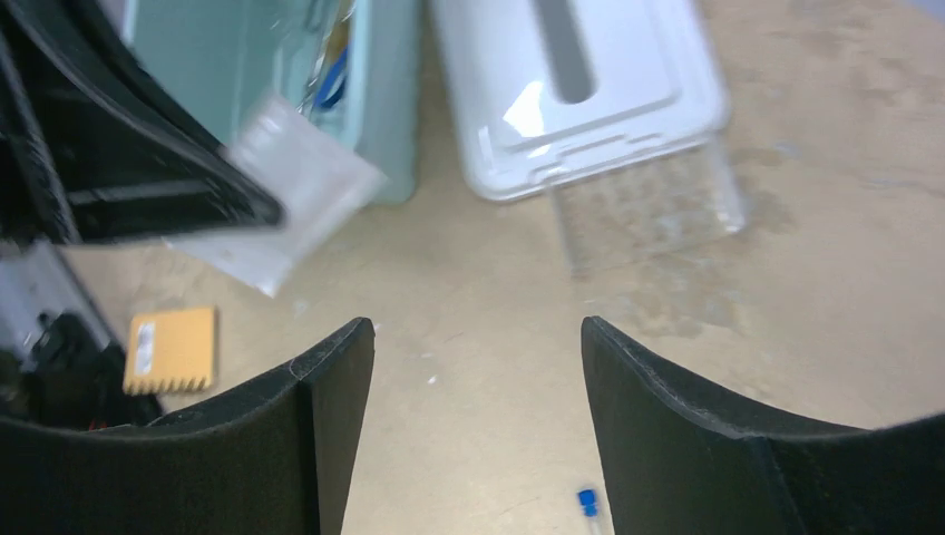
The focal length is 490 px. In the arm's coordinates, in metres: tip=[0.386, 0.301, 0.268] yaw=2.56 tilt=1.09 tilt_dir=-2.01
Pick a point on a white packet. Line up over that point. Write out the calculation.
White packet: pixel (323, 183)
Where the gripper would land: (563, 347)
Offset right in the image ≈ -0.081 m
Offset up in the image ≈ 0.067 m
Image right, in the arm's axes = (cos(yaw), sin(yaw)) = (cos(2.56), sin(2.56)) = (-0.836, 0.549)
Image up, in the arm's axes = (-sin(yaw), cos(yaw)) = (-0.549, -0.836)
Move = offset right * image right + offset up * image up = -0.081 * (-0.836, 0.549) + 0.067 * (-0.549, -0.836) = (0.031, -0.100) m
New position = tip + move = (0.386, 0.301) + (0.031, -0.100) = (0.417, 0.201) m
Length of the move = sqrt(0.031^2 + (-0.100)^2) = 0.105 m
Lined up before the move (within 0.02 m)? 0.105 >= 0.02, so no
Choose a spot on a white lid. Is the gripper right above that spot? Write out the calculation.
White lid: pixel (612, 56)
Where the gripper would land: (563, 347)
Offset right in the image ≈ 0.051 m
Offset up in the image ≈ 0.238 m
Image right, in the arm's axes = (cos(yaw), sin(yaw)) = (cos(2.56), sin(2.56)) = (-0.836, 0.549)
Image up, in the arm's axes = (-sin(yaw), cos(yaw)) = (-0.549, -0.836)
Move = offset right * image right + offset up * image up = 0.051 * (-0.836, 0.549) + 0.238 * (-0.549, -0.836) = (-0.173, -0.171) m
New position = tip + move = (0.386, 0.301) + (-0.173, -0.171) = (0.213, 0.130) m
Length of the move = sqrt((-0.173)^2 + (-0.171)^2) = 0.243 m
Lined up (within 0.02 m)? 0.243 >= 0.02, so no
